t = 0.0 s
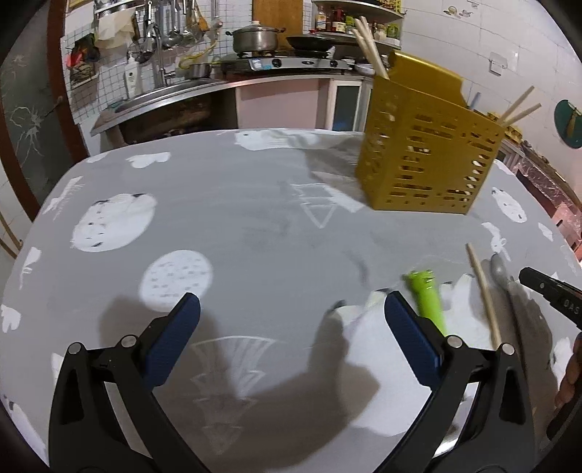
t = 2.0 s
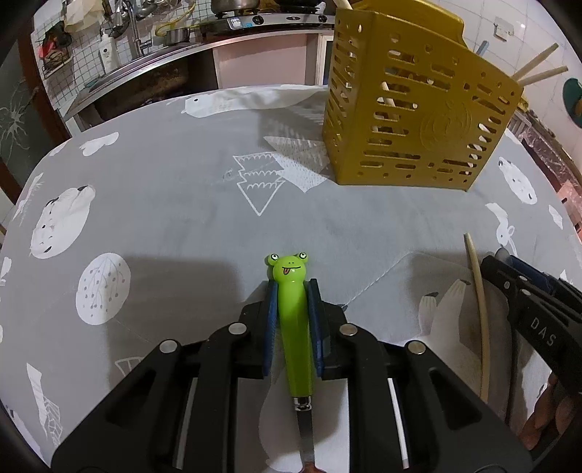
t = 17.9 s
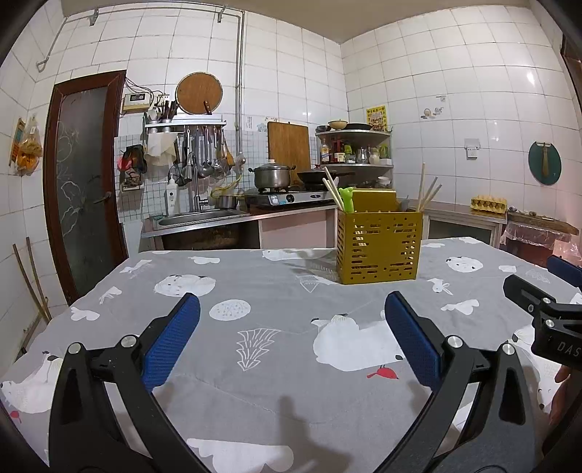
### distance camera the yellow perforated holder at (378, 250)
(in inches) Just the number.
14.6

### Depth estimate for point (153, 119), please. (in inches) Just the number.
45.1

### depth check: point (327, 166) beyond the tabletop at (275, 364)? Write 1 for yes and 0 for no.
1

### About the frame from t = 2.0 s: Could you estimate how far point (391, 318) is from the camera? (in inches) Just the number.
4.5

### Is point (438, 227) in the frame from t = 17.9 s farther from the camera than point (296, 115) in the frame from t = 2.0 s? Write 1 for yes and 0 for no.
1

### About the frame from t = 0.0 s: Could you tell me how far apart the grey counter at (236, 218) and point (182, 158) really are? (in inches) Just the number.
6.1

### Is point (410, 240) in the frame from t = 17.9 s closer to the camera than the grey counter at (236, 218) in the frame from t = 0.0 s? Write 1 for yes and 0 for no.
0

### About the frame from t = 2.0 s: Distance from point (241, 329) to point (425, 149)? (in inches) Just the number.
6.5

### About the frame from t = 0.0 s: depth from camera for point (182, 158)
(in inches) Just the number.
10.8

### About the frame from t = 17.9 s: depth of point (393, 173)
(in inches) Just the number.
78.3

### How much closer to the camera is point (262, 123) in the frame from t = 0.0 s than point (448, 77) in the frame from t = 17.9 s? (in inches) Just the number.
8.3

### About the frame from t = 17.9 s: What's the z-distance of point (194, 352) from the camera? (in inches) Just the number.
8.4

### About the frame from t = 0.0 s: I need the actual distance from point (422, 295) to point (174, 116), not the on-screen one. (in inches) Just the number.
39.1

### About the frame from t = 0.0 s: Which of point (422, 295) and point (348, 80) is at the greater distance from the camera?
point (348, 80)

